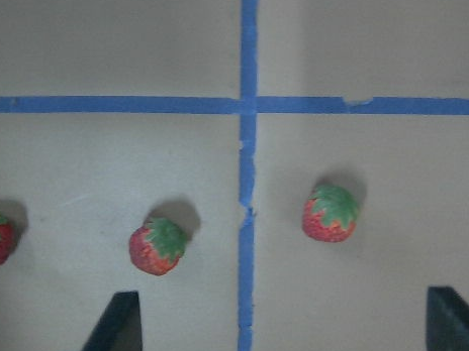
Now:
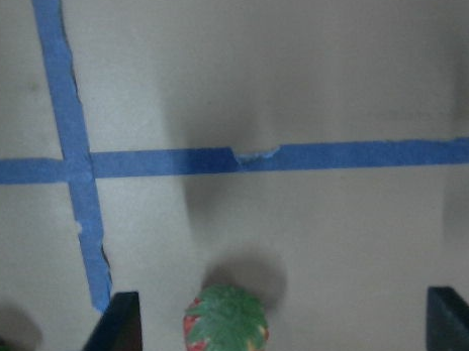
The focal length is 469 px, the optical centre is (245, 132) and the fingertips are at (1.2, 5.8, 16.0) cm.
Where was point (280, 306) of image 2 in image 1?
[361, 206]
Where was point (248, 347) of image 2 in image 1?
[349, 217]
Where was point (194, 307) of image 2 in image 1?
[313, 194]
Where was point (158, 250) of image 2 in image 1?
[288, 163]
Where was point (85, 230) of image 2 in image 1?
[244, 147]
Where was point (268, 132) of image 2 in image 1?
[367, 88]
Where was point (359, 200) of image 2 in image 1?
[418, 136]
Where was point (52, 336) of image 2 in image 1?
[207, 222]
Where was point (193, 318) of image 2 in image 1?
[313, 200]
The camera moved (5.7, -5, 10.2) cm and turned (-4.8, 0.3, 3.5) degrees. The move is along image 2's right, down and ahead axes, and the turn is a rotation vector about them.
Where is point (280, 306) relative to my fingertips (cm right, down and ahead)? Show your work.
Same point in image 1: (361, 206)
Lens distortion: small
Corrected for the turn = (361, 206) rotated by (4.8, -0.3, -3.5) degrees = (360, 159)
Disparity in y = 159 - 306 = -147 px
Pixels from centre = 159 - 132 = 27 px
Depth = (focal length · move down - pixels from centre · move ahead) / disparity = (469 · (-5) - 27 · 10.2) / (-147) = (-2345 - 275.4) / (-147) = -2620.4 / (-147) = 17.8 cm
Right of the camera = (x - centre x) · depth / focal length = (280 - 245) · 17.8 / 469 = 1.3 cm
Down from the camera = (y - centre y) · depth / focal length = (306 - 132) · 17.8 / 469 = 6.6 cm
Offset = (right, down, depth) - fingertips = (1.3, 6.6, 17.8) - (1.2, 5.8, 16.0) = (0.1, 0.8, 1.8) cm
Is that point where the fingertips would close? no
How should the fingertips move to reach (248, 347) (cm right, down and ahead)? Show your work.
Same point in image 1: (349, 217)
Lens distortion: small
Corrected for the turn = (349, 217) rotated by (4.8, -0.3, -3.5) degrees = (349, 171)
Disparity in y = 171 - 347 = -176 px
Pixels from centre = 171 - 132 = 39 px
Depth = (focal length · move down - pixels from centre · move ahead) / disparity = (469 · (-5) - 39 · 10.2) / (-176) = (-2345 - 397.8) / (-176) = -2742.8 / (-176) = 15.6 cm
Right of the camera = (x - centre x) · depth / focal length = (248 - 245) · 15.6 / 469 = 0.1 cm
Down from the camera = (y - centre y) · depth / focal length = (347 - 132) · 15.6 / 469 = 7.2 cm
Offset = (right, down, depth) - fingertips = (0.1, 7.2, 15.6) - (1.2, 5.8, 16.0) = (-1.1, 1.4, -0.4) cm
Is that point where the fingertips would close? maybe
